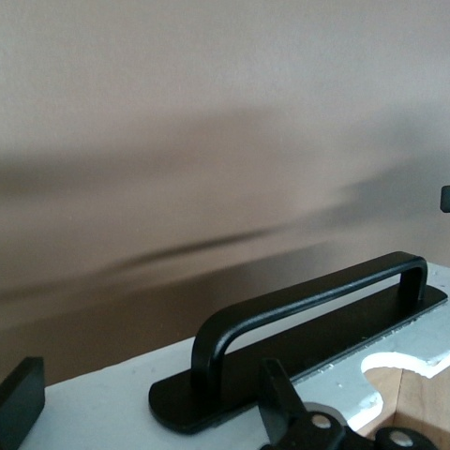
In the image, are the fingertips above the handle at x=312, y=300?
no
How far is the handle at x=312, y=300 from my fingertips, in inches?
3.1
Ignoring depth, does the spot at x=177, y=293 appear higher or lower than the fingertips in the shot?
higher
